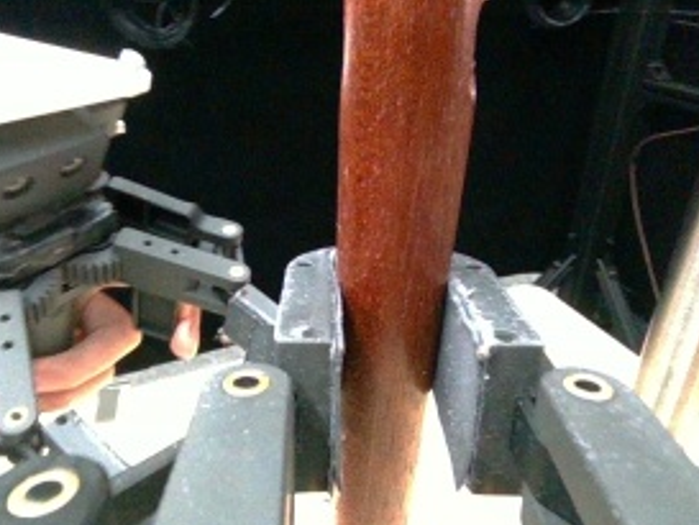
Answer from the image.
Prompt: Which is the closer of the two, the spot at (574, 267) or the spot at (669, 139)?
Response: The spot at (669, 139).

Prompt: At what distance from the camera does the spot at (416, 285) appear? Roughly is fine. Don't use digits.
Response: Eight centimetres.

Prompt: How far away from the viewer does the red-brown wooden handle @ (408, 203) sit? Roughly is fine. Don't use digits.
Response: Eight centimetres.

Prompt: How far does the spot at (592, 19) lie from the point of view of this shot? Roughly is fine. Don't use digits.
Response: One hundred twenty-two centimetres.

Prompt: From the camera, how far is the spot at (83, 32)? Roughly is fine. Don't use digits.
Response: Eighty-seven centimetres.

